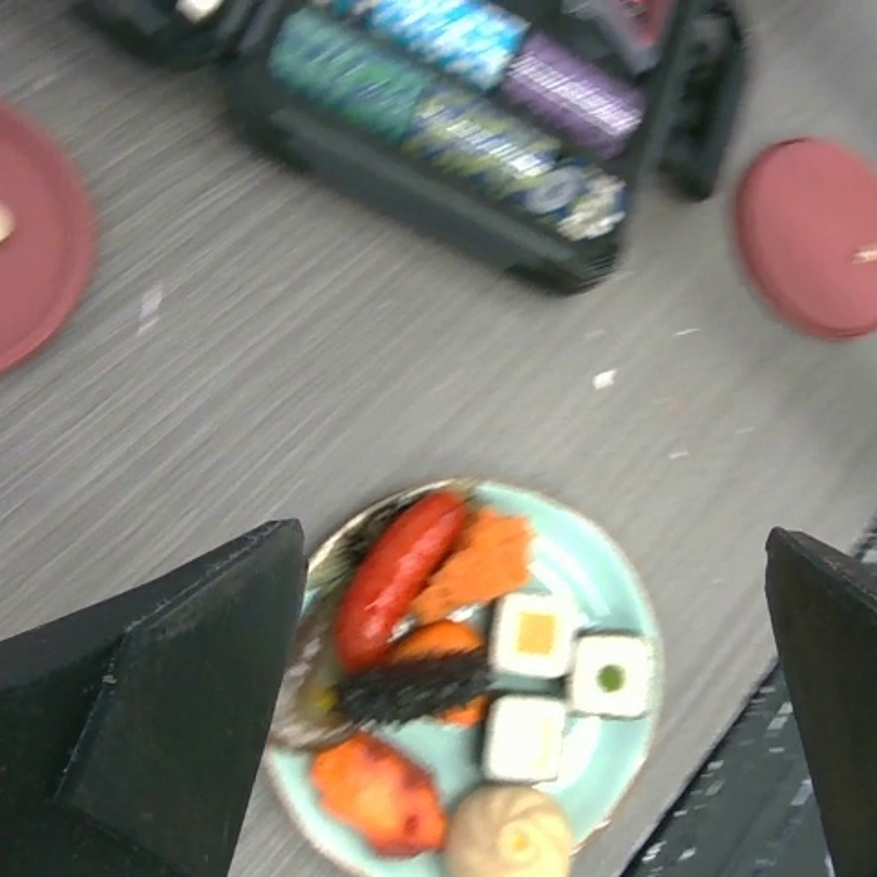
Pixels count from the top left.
<question>one word, left or right: which side of the sushi roll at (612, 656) is the sausage on in the picture?</question>
<answer>Left</answer>
<question>For the sausage, the stationary target, which direction must the pale green plate at (581, 567) be moved horizontally in the image?</question>
<answer>Left</answer>
<question>Which direction should the gripper move sideways to line up with the food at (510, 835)?</question>
<answer>Left</answer>
